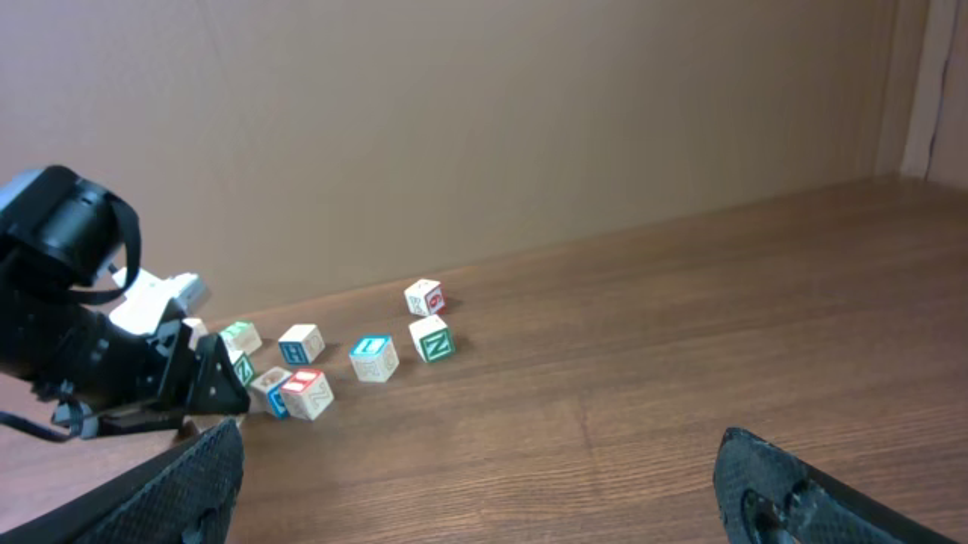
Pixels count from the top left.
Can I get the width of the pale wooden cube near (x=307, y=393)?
4.2 centimeters

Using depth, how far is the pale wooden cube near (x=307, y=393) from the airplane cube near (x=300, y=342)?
9.0 centimeters

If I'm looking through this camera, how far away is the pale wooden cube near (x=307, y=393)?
41.1 centimeters

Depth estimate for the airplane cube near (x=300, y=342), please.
48.8 centimeters

